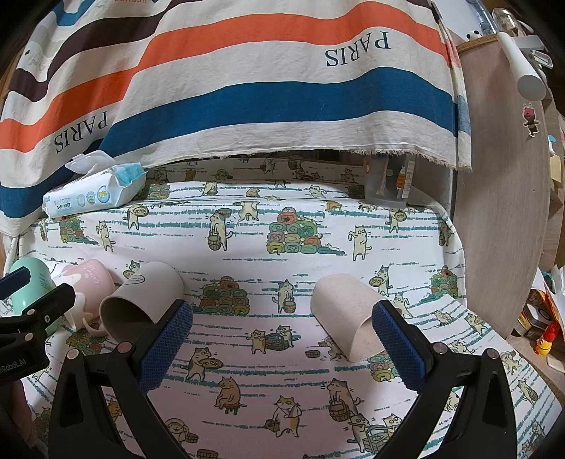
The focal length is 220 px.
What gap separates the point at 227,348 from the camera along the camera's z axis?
0.740 ft

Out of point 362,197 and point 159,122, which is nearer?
point 159,122

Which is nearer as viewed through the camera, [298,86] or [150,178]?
[298,86]

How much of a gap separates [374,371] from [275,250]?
0.654ft

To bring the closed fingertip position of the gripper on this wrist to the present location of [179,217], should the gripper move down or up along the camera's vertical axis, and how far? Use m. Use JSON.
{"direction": "up", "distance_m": 0.065}

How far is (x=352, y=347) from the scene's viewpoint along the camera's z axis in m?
0.195

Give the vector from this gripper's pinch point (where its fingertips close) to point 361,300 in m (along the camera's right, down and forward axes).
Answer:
(0.083, 0.031, 0.087)

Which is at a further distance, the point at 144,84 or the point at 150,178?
the point at 150,178

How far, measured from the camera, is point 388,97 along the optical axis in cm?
20.7

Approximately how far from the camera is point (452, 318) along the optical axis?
25.2cm

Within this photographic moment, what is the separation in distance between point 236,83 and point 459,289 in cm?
50.7

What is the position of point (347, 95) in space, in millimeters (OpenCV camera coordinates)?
(97, -214, 263)

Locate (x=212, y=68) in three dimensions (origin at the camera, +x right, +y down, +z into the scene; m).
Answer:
(-0.111, -0.265, 0.249)

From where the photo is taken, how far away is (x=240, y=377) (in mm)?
185

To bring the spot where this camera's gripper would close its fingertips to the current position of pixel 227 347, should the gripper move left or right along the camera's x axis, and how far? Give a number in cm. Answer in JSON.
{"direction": "left", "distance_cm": 6.7}

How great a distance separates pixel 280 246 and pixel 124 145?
1.085 ft

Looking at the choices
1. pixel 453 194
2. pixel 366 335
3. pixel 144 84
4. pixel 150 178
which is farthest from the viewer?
pixel 150 178

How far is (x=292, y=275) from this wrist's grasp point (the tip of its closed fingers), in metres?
0.176

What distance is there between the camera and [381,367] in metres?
0.194

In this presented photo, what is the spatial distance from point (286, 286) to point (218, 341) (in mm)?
125

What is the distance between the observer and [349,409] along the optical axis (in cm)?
14.6

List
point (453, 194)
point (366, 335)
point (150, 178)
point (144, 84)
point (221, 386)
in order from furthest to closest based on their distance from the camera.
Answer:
point (150, 178)
point (453, 194)
point (144, 84)
point (366, 335)
point (221, 386)

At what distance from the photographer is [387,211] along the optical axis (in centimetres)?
30.7

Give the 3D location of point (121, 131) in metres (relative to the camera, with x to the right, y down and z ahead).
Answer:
(-0.281, -0.185, 0.266)

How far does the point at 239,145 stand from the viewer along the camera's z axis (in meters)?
0.297

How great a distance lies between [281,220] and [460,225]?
1.066 ft

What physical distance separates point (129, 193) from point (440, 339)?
1.696ft
